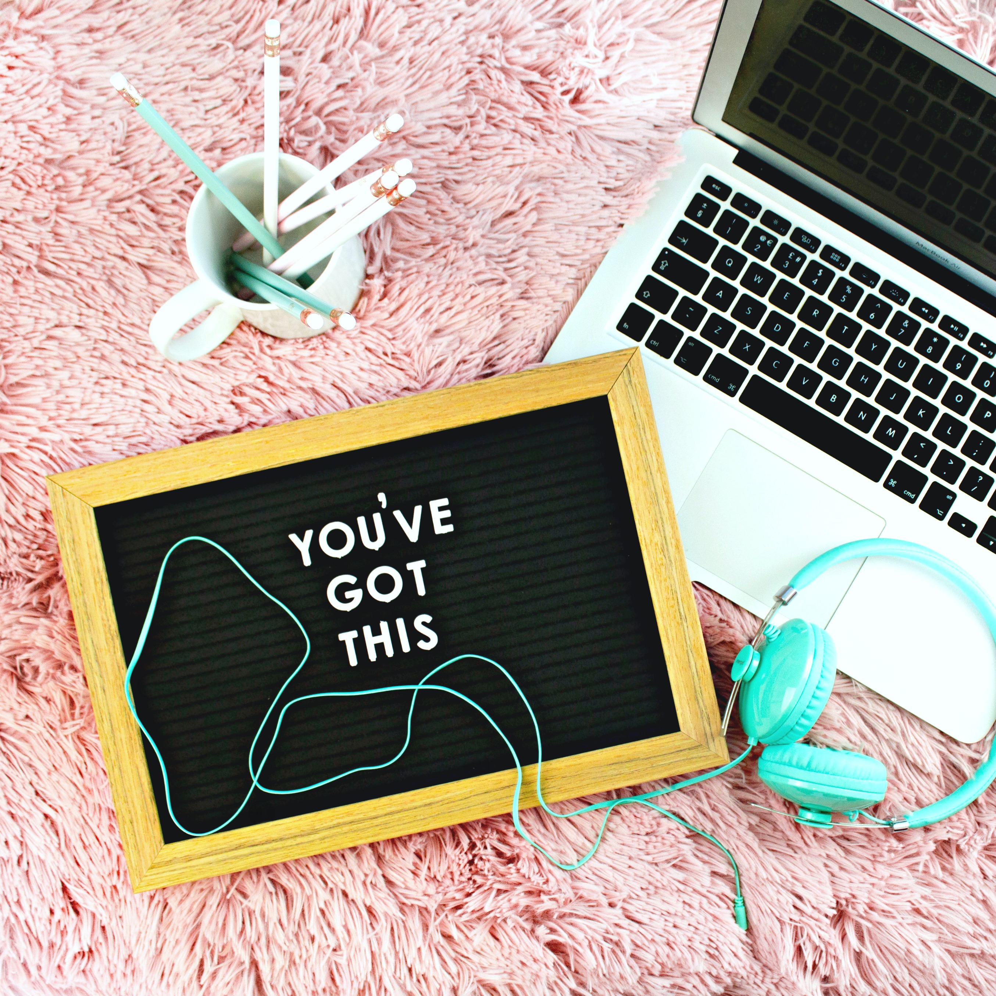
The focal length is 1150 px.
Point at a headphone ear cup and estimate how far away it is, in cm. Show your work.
Location: (823, 777)
Endpoints: (757, 766), (888, 787)
Apparent span = √((888 − 757)² + (787 − 766)²) = 133 px
Actual span ≈ 7.3 cm
Depth = focal length × actual span ÷ apparent span = 1150 × 7.3 ÷ 133 = 63.1 cm
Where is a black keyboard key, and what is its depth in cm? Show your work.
Location: (816, 428)
Endpoints: (746, 386), (885, 468)
Apparent span = √((885 − 746)² + (468 − 386)²) = 161 px
Actual span ≈ 9.5 cm
Depth = focal length × actual span ÷ apparent span = 1150 × 9.5 ÷ 161 = 67.9 cm
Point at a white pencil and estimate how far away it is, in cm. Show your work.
Location: (271, 127)
Endpoints: (269, 262), (271, 19)
Apparent span = √((271 − 269)² + (262 − 19)²) = 243 px
Actual span ≈ 11.6 cm
Depth = focal length × actual span ÷ apparent span = 1150 × 11.6 ÷ 243 = 54.9 cm
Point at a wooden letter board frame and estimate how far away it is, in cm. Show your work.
Location: (431, 798)
Endpoints: (93, 688), (680, 549)
Apparent span = √((680 − 93)² + (688 − 549)²) = 603 px
Actual span ≈ 34.0 cm
Depth = focal length × actual span ÷ apparent span = 1150 × 34.0 ÷ 603 = 64.8 cm
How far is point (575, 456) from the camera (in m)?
0.65
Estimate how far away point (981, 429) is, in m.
0.68
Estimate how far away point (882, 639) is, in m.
0.68
